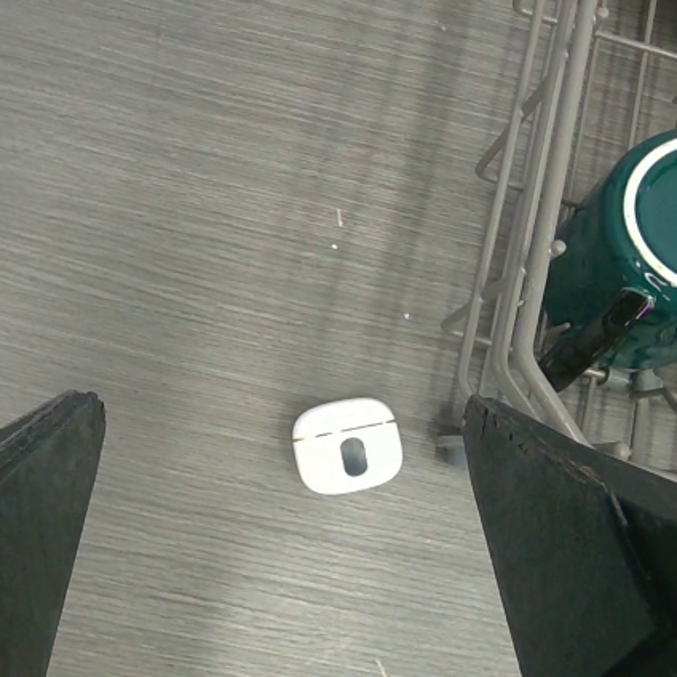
Prompt: Quick one: is the white charging case near <347, 441> under 100 millimeters wide? True or false?
Response: True

